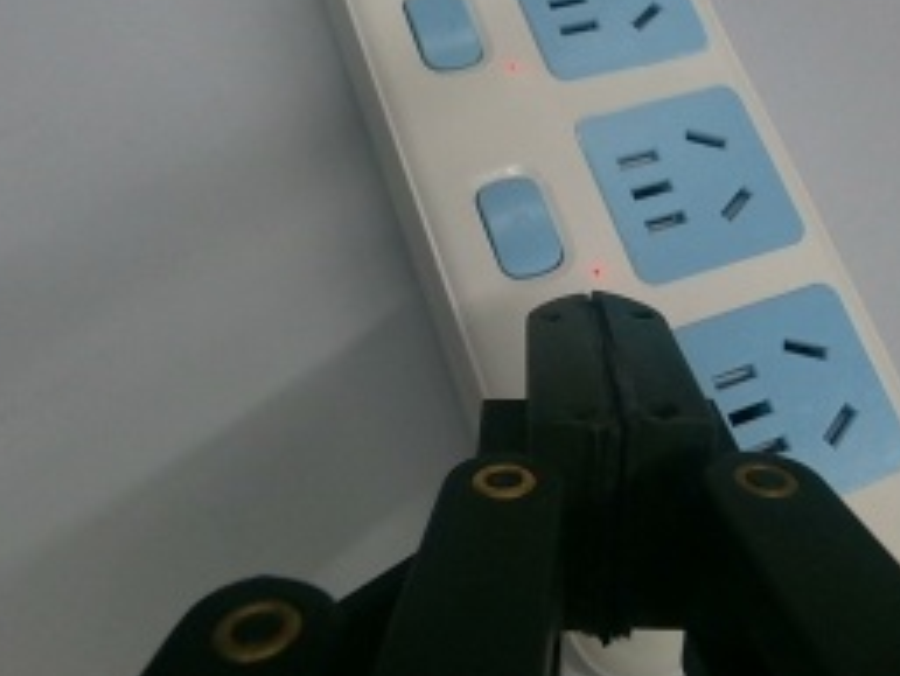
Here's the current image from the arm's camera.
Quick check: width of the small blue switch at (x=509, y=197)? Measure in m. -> Roughly 0.010 meters.
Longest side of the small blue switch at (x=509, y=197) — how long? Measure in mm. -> Looks like 18 millimeters.
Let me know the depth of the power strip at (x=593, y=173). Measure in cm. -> I'd say 13.4 centimeters.
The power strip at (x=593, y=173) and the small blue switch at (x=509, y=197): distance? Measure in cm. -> Estimated: 1.6 centimeters.
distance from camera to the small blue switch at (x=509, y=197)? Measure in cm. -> Its depth is about 13.1 centimeters.
